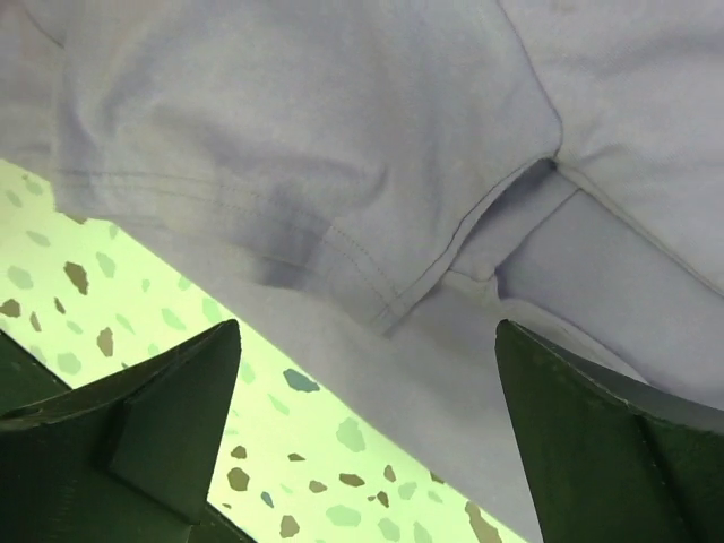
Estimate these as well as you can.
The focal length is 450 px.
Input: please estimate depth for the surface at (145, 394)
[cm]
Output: Estimated at 9 cm.
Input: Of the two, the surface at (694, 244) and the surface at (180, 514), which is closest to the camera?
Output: Going with the surface at (180, 514).
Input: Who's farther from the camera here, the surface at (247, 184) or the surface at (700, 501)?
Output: The surface at (247, 184) is further away.
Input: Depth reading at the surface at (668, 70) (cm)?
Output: Depth: 13 cm.
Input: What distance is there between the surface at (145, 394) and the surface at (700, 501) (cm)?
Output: Approximately 9 cm.
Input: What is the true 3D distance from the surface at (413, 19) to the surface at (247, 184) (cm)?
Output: approx 9 cm
